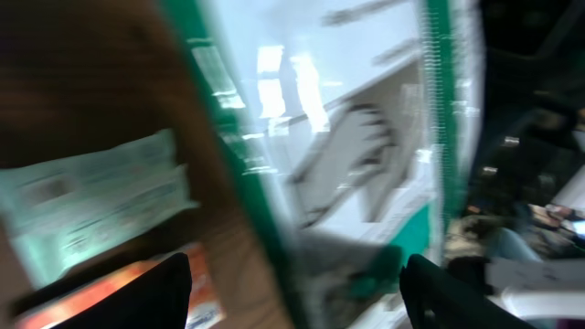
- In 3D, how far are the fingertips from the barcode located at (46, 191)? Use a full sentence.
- The barcode located at (46, 191) lies roughly 213 millimetres from the fingertips.
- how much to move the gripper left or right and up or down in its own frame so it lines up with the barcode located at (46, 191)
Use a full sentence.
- To center the barcode located at (46, 191) on the tool axis, the gripper moves 178 millimetres left and 38 millimetres down.
